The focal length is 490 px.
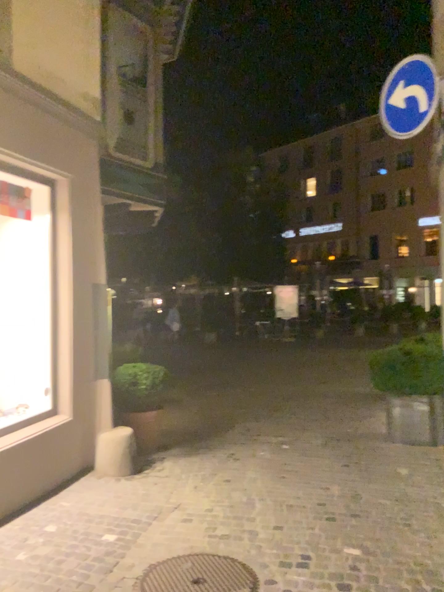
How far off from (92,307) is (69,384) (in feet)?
2.57

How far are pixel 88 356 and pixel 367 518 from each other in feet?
9.55

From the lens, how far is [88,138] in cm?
469

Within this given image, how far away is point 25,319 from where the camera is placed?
473 cm

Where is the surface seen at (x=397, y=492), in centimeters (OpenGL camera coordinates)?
(150, -172, -413)

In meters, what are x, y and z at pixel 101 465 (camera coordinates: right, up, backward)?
(-1.14, -1.68, -4.67)

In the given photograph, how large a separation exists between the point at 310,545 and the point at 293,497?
852 millimetres

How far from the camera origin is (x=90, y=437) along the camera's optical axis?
4.87 m

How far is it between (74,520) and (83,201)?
281 cm

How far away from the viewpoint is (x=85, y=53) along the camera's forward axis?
184 inches

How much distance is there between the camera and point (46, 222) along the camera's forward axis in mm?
4680

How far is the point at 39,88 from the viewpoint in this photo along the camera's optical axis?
402 centimetres

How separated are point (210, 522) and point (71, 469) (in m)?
1.56

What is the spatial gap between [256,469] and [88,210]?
3034 millimetres

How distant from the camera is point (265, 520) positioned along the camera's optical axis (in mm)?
3701

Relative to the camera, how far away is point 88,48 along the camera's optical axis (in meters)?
4.73

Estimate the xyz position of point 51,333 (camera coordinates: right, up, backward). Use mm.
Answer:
(-1641, -419, -4699)

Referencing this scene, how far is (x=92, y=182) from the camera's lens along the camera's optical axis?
15.7 ft
